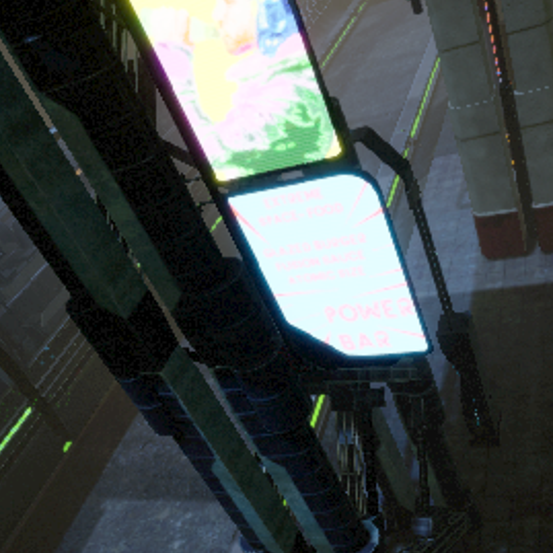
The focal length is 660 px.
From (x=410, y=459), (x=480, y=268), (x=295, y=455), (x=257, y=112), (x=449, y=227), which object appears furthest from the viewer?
(x=449, y=227)

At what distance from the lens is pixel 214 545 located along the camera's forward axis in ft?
40.8

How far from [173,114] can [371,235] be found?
123cm

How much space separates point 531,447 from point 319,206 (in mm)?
8185

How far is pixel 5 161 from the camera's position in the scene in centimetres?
401

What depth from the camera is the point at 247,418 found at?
4842 millimetres

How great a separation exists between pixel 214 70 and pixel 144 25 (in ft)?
1.26

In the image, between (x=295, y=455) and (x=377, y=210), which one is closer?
(x=377, y=210)

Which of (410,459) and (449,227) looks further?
(449,227)

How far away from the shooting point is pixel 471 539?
9237mm

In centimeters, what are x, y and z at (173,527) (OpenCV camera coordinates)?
(-205, 515, 1325)

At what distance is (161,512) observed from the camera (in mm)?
13720

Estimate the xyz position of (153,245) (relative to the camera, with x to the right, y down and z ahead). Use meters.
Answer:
(-0.73, -0.17, 4.06)

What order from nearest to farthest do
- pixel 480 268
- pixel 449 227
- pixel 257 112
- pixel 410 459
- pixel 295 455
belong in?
pixel 257 112 < pixel 295 455 < pixel 410 459 < pixel 480 268 < pixel 449 227

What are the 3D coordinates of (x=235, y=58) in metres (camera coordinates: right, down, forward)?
(-0.18, -1.03, 3.27)

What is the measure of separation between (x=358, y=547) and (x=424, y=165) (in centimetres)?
1737

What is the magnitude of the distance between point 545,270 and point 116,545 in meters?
10.6

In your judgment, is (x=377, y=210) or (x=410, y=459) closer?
(x=377, y=210)

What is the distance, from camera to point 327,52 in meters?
36.3

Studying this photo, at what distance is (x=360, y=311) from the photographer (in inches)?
157

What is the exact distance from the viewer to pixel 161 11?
3.25 meters

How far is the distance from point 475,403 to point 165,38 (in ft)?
26.9

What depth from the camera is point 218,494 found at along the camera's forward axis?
5.67 meters
